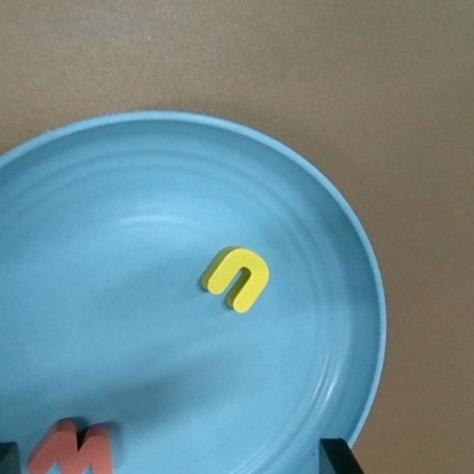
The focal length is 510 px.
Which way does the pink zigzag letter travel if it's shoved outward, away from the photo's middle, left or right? left
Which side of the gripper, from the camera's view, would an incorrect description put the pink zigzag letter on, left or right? right
